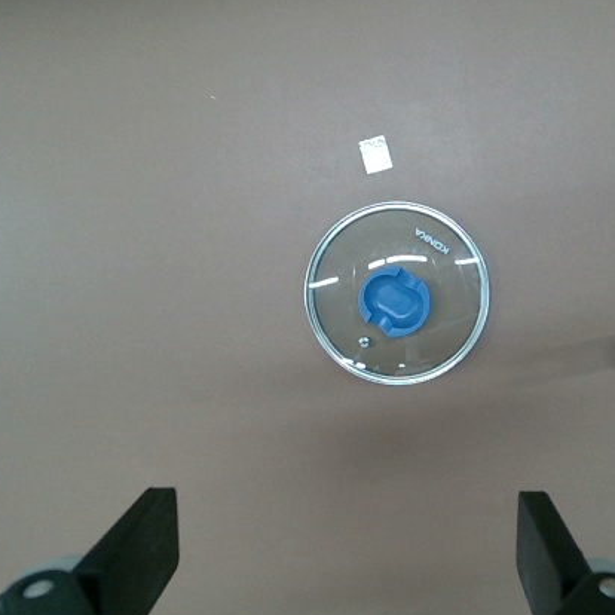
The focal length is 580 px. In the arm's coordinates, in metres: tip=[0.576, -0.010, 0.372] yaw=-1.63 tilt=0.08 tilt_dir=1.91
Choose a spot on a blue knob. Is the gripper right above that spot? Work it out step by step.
Blue knob: pixel (392, 296)
Spot straight below the gripper: (401, 311)
Error right in the picture ≈ -0.008 m
Error up in the picture ≈ 0.013 m
Picture right, in the arm's axes = (cos(yaw), sin(yaw)) = (cos(-1.63), sin(-1.63)) = (-0.059, -0.998)
Picture up, in the arm's axes = (-sin(yaw), cos(yaw)) = (0.998, -0.059)
Move = error right · picture right + error up · picture up = -0.008 · (-0.059, -0.998) + 0.013 · (0.998, -0.059) = (0.013, 0.007) m
Goal = tip + move = (0.576, -0.010) + (0.013, 0.007) = (0.589, -0.003) m
Length of the move = √(0.013² + 0.007²) = 0.015 m
Lined up (within 0.02 m)? 0.015 < 0.02, so yes
